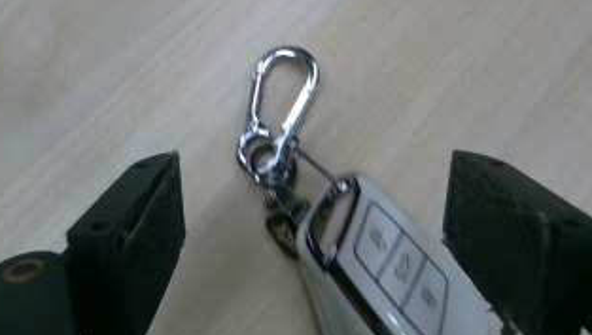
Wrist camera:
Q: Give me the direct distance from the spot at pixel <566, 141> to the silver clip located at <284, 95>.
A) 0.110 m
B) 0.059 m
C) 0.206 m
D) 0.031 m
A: A
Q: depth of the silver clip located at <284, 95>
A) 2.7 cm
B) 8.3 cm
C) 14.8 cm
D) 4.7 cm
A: C
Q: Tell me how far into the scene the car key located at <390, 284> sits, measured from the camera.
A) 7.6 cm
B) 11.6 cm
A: B
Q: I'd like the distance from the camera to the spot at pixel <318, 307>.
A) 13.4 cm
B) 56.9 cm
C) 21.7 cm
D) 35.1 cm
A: A
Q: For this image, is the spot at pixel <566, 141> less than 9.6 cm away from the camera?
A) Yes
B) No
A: B
